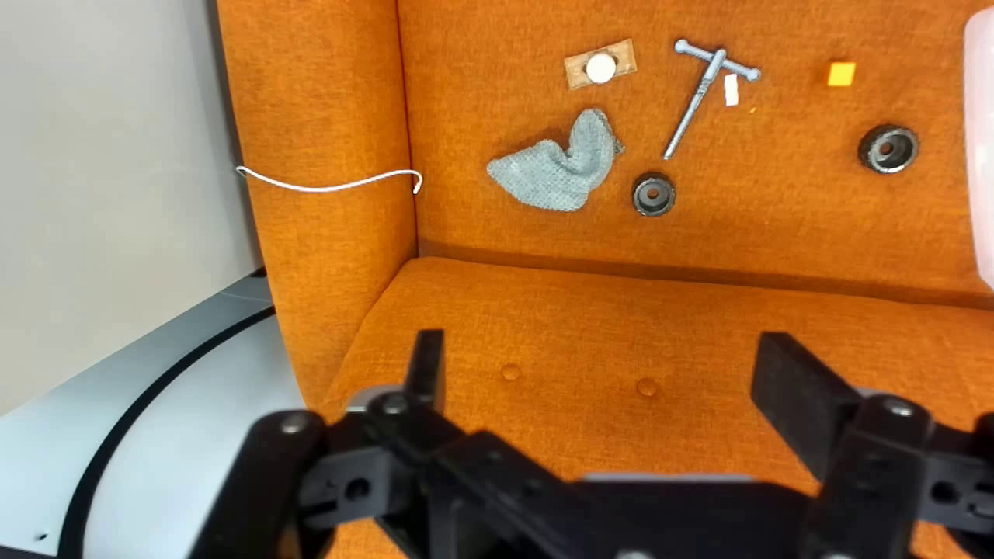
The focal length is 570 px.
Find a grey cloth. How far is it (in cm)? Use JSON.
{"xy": [550, 177], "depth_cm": 80.7}
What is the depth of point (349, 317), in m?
0.90
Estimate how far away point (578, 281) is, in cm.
88.1
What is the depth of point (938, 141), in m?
0.72
